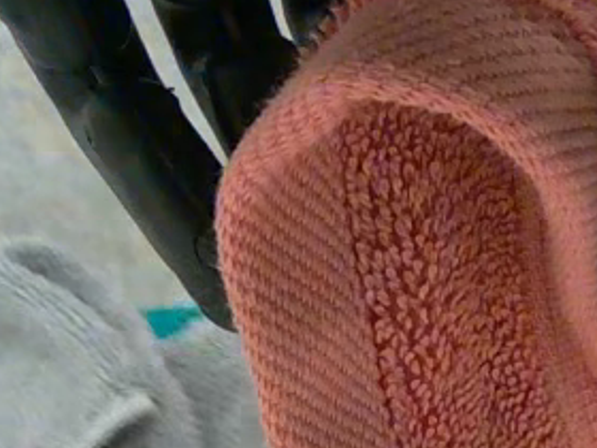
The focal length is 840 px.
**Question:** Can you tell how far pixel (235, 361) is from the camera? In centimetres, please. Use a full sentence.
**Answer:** The scene depth at pixel (235, 361) is 30.1 cm.

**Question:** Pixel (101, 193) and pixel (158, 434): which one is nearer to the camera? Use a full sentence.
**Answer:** Weighing pixel (101, 193) against pixel (158, 434) for camera distance, the nearer is pixel (158, 434).

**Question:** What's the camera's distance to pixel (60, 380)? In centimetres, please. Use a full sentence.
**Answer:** Seen from the camera, pixel (60, 380) lies at a depth of 30.0 cm.

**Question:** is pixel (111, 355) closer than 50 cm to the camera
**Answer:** yes

